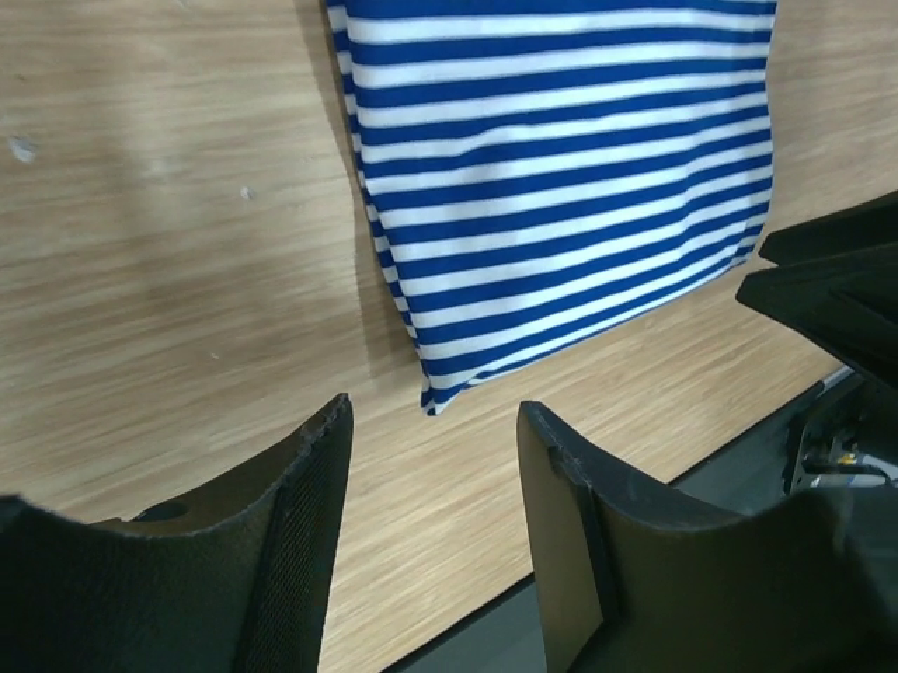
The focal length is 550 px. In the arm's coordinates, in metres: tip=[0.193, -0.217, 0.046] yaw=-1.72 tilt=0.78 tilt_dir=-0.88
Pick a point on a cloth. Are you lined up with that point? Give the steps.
Cloth: pixel (566, 154)
Going straight down, the gripper lands at: (378, 367)
Offset right in the picture: about 0.054 m
Offset up in the picture: about 0.065 m
Picture right, in the arm's axes = (cos(yaw), sin(yaw)) = (cos(-1.72), sin(-1.72)) = (-0.149, -0.989)
Picture up, in the arm's axes = (-sin(yaw), cos(yaw)) = (0.989, -0.149)
Move = offset right * picture right + offset up * picture up = 0.054 * (-0.149, -0.989) + 0.065 * (0.989, -0.149) = (0.056, -0.063) m
Goal = tip + move = (0.193, -0.217) + (0.056, -0.063) = (0.249, -0.280) m
Length of the move = sqrt(0.056^2 + (-0.063)^2) = 0.084 m
Lined up (within 0.02 m)? 0.084 >= 0.02, so no
